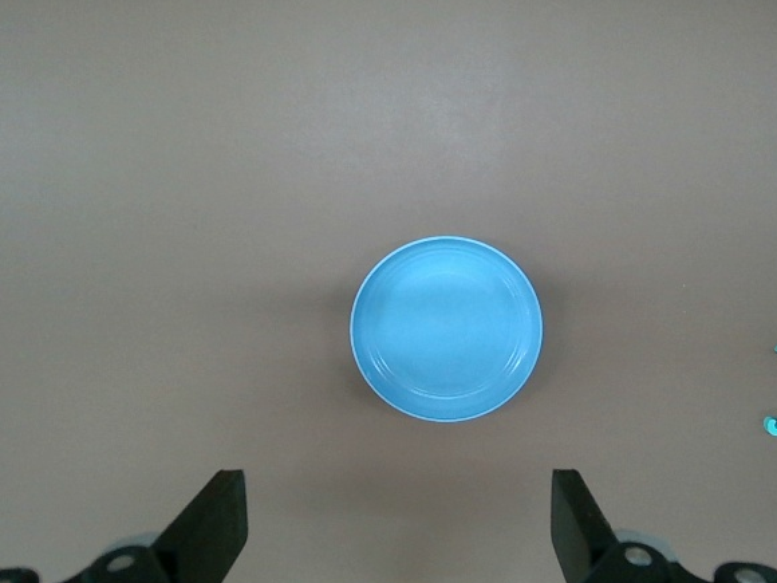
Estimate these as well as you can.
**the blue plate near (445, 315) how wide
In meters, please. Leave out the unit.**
0.196

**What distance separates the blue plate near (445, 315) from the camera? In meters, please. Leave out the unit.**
0.550

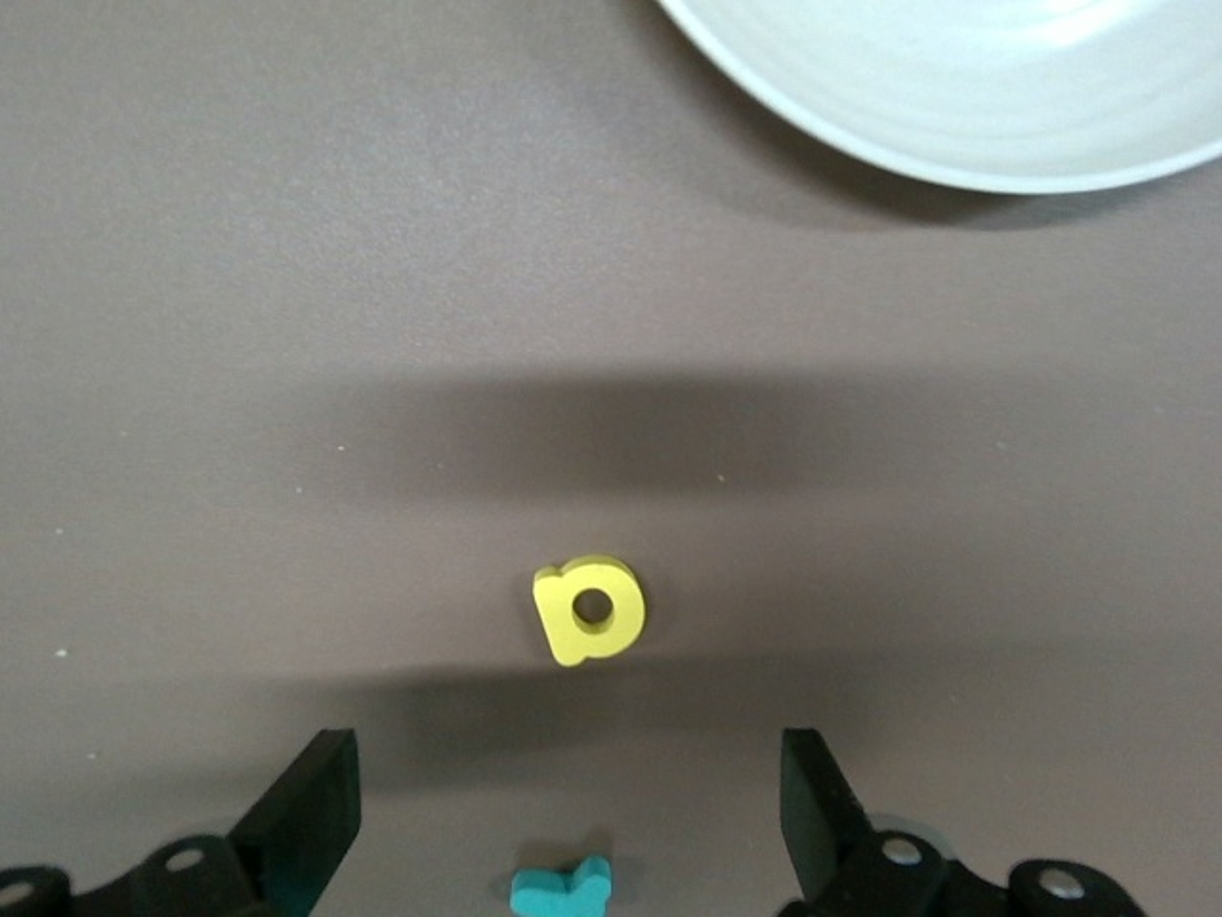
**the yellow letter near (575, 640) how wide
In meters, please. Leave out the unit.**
0.025

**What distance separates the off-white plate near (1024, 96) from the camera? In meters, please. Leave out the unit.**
0.161

